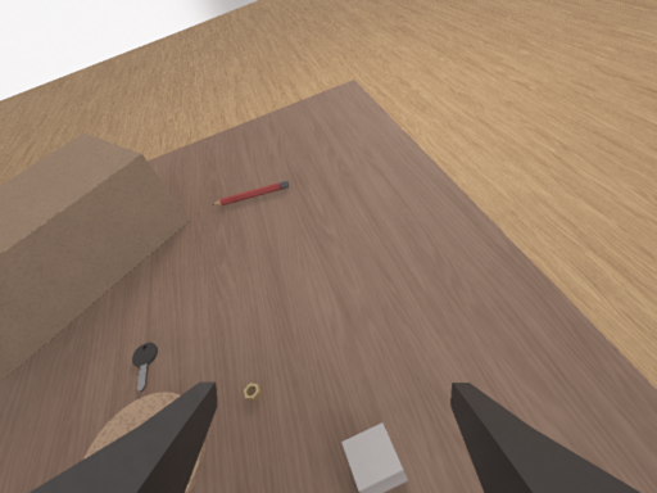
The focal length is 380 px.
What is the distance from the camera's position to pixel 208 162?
1.584 ft

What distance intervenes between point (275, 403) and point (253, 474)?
0.132ft

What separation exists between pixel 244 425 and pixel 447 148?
139.2 centimetres

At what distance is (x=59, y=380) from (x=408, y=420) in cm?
27.5

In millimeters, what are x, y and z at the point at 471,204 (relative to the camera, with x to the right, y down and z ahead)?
(120, -35, 316)

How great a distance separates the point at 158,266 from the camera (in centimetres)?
36.7

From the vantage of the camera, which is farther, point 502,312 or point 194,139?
point 194,139

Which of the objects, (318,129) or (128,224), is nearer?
(128,224)

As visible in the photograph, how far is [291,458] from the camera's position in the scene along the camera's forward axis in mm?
218

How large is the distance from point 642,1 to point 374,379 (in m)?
2.513

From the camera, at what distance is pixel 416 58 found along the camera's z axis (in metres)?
2.038

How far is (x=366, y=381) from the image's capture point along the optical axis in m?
0.237

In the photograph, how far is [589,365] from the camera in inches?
8.29

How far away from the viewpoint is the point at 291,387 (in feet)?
0.811

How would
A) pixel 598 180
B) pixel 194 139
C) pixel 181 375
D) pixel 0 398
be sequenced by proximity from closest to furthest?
pixel 181 375, pixel 0 398, pixel 598 180, pixel 194 139

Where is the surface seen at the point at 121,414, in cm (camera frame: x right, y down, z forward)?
(-14.4, 11.6, 26.2)

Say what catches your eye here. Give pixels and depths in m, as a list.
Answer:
- cube (374, 461): 0.185 m
- nut (249, 389): 0.251 m
- key (144, 362): 0.288 m
- pencil (252, 193): 0.399 m

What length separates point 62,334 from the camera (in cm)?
33.7
